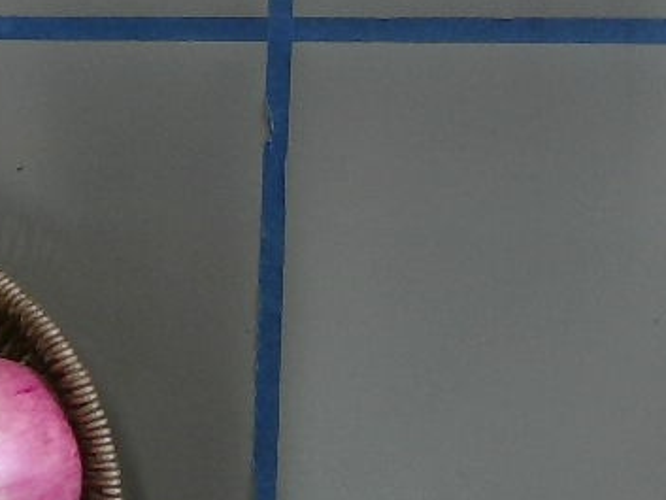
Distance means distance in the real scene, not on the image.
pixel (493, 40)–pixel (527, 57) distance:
1.5 cm
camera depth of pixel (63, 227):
36.1 cm
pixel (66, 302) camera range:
36.2 cm
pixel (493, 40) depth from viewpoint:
34.5 cm
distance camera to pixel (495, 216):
35.0 cm
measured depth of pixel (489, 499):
35.8 cm
